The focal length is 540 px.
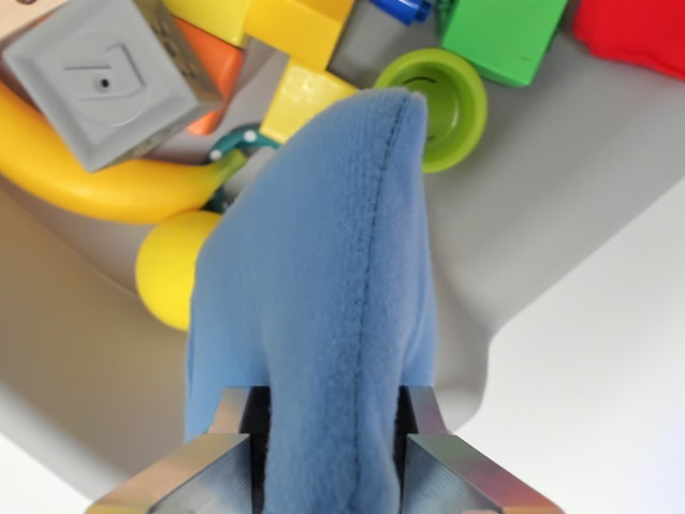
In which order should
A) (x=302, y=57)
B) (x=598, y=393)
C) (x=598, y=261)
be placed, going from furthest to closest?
1. (x=598, y=393)
2. (x=598, y=261)
3. (x=302, y=57)

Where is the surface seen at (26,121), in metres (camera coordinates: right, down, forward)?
(-0.150, -0.064, 0.262)

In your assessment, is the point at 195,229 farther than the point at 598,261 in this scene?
No

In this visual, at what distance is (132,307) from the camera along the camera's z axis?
0.29m

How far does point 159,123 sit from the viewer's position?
0.22m

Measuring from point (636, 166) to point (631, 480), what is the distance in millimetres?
240

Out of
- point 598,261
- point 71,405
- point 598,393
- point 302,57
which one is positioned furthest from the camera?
point 598,393

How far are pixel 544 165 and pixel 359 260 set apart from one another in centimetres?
18.2

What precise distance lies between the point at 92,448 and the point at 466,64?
8.96 inches

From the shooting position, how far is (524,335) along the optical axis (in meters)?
0.33

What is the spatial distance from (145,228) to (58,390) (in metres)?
0.10

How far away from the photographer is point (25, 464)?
0.35 m

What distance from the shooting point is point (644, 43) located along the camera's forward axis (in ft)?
0.76

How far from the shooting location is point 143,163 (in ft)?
0.89

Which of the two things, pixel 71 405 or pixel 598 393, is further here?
pixel 598 393

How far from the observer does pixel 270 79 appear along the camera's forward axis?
0.28 meters

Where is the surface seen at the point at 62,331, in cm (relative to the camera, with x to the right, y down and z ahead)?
(-12.5, 3.3, 24.7)

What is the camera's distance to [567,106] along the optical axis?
258 millimetres

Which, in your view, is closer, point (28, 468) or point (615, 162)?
point (615, 162)

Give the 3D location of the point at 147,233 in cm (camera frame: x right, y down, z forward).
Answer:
(-10.5, -1.3, 29.5)

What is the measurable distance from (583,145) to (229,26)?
171 mm

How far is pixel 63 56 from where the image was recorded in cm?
21.1

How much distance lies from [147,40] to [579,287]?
0.855 feet
